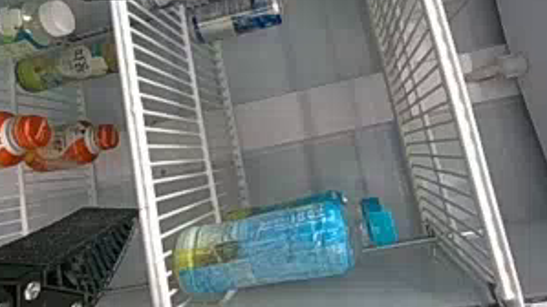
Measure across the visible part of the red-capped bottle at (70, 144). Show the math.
Actual span ≈ 6.5 cm
Edges: (66, 124), (76, 167)
Span in the image = √((76 - 66)² + (167 - 124)²) = 44 px
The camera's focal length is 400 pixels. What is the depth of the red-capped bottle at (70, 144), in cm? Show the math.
Distance from the camera = focal length × actual span / span in the image = 400 × 6.5 / 44 = 59.1 cm
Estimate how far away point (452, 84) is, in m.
0.324
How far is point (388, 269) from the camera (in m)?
0.518
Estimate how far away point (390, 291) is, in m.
0.439
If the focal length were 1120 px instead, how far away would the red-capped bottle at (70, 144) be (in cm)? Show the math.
Distance from the camera = focal length × actual span / span in the image = 1120 × 6.5 / 44 = 165.5 cm
